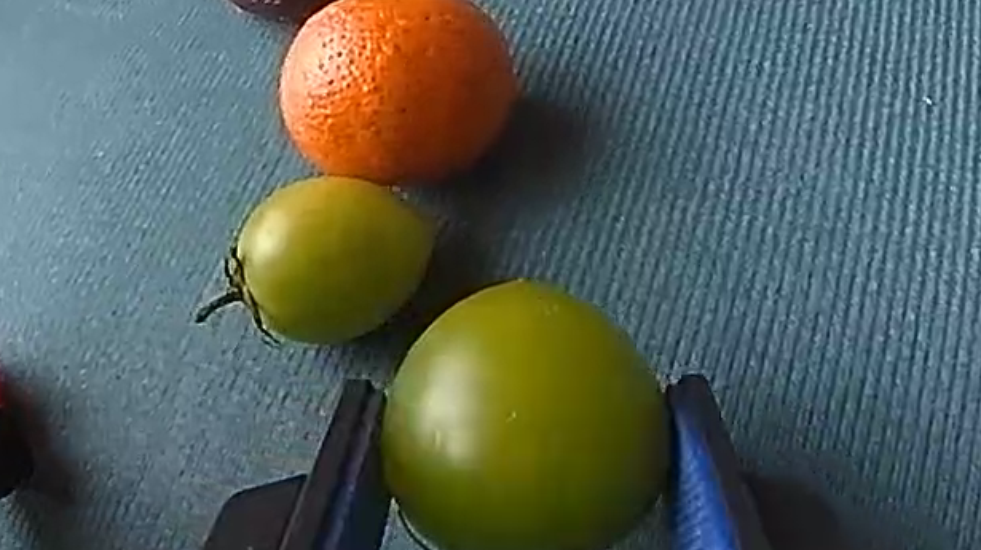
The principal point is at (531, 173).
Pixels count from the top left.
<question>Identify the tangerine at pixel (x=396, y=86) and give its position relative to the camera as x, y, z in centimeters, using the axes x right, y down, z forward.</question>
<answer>(-2.0, -1.1, 15.2)</answer>
